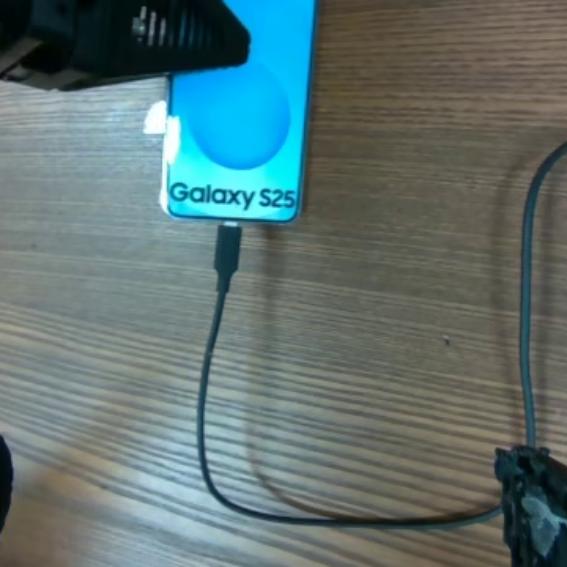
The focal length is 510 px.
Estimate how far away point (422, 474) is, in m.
0.265
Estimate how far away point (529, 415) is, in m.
0.240
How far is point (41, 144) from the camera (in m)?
0.326
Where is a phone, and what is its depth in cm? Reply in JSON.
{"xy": [237, 125], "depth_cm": 23.8}
